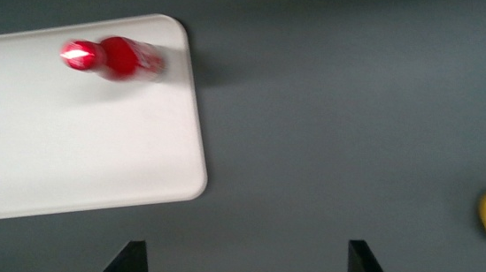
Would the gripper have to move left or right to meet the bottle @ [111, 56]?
left
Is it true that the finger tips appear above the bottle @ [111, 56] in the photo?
no
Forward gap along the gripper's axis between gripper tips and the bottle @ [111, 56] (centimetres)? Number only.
20
